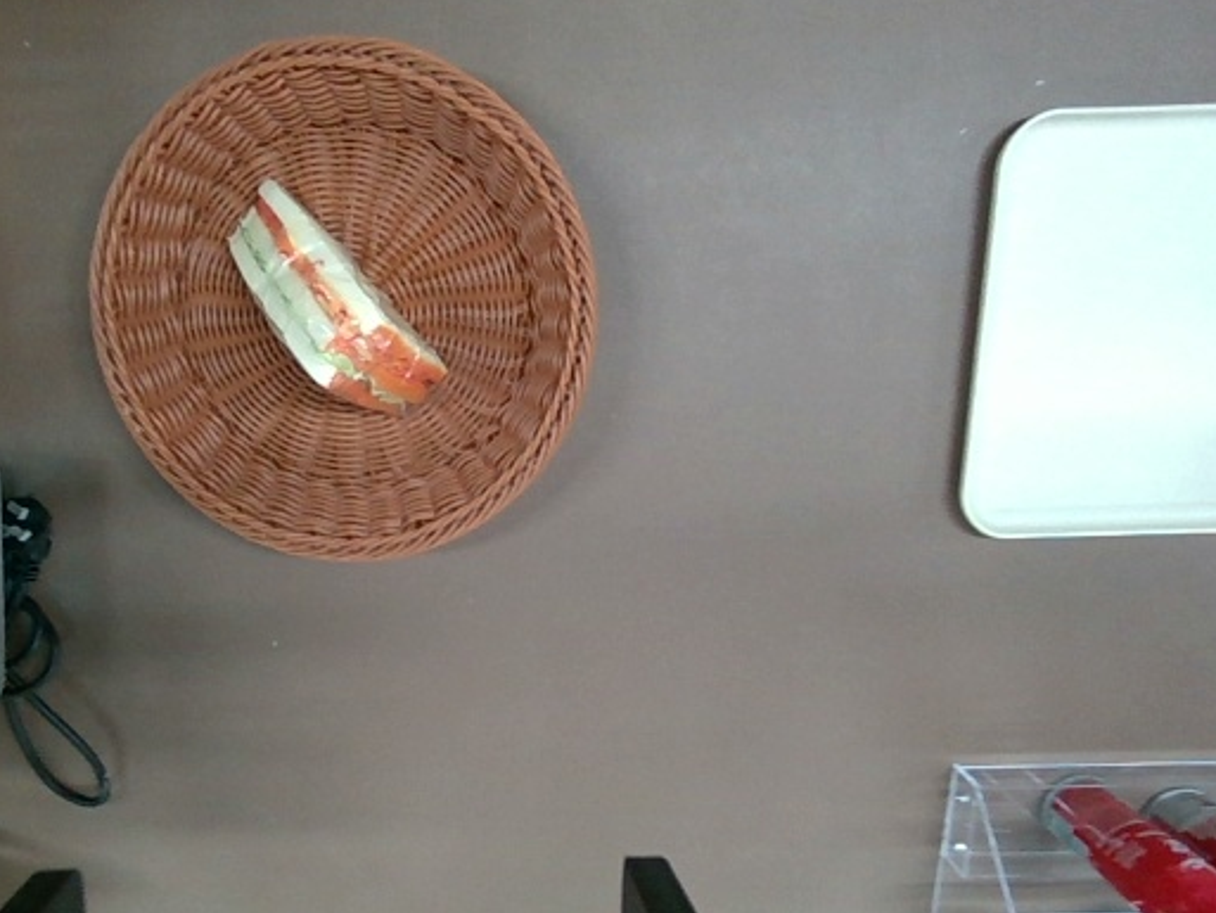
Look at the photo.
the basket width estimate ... 11 in
